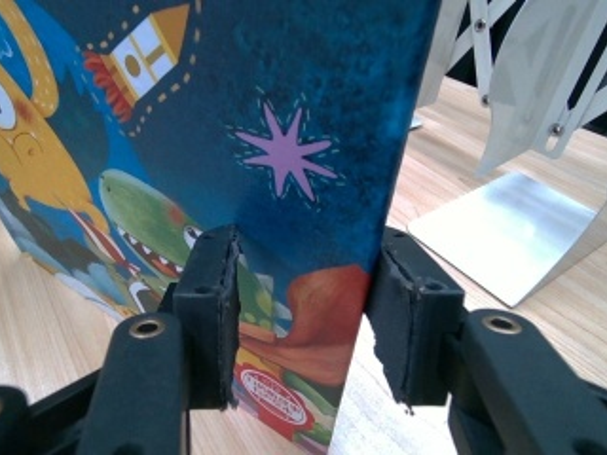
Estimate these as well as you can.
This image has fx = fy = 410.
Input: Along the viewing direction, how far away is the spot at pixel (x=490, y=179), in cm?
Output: around 34.8 cm
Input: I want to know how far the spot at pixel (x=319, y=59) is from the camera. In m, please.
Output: around 0.065 m
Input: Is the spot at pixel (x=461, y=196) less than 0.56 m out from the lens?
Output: yep
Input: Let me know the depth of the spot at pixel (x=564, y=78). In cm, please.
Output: around 30.3 cm
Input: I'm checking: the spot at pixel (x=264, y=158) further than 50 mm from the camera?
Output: yep
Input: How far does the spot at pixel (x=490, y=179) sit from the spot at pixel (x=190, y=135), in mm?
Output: around 314 mm
